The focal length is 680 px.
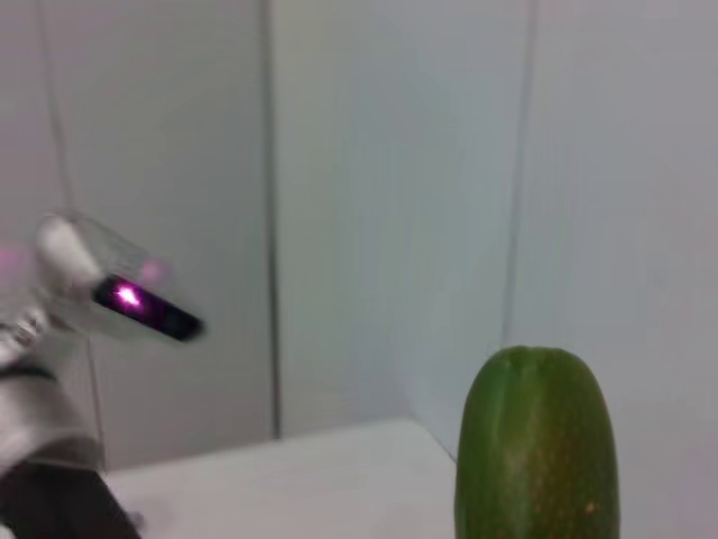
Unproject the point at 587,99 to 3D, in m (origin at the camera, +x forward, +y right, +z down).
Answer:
(0.462, 0.149, -0.116)

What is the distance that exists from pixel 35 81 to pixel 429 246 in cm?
77.7

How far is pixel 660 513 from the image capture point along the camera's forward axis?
0.452 metres

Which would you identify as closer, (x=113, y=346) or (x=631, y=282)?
(x=631, y=282)

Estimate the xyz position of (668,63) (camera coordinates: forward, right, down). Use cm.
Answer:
(40.4, 17.7, -12.2)

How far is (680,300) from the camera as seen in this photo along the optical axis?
1.371 ft

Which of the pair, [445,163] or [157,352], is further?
[157,352]

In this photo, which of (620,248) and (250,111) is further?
(250,111)

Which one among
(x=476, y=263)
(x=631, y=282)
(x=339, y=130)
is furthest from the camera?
(x=339, y=130)

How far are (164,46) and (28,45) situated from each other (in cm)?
20.8

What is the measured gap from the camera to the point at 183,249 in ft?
4.181

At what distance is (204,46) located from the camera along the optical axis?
1.145 m

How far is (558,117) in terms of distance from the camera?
489 mm

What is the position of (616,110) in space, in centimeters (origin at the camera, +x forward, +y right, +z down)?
(44.2, 16.1, -10.4)

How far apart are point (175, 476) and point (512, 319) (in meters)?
0.409

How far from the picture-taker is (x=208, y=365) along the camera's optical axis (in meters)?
1.375

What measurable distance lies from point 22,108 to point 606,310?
3.353ft

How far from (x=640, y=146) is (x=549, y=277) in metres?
0.128

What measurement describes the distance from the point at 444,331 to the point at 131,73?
2.456ft

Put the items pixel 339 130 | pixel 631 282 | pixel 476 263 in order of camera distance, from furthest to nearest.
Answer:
pixel 339 130
pixel 476 263
pixel 631 282

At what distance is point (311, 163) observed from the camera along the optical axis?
1020 mm

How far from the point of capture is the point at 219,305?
1334 millimetres

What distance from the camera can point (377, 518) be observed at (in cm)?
68.3
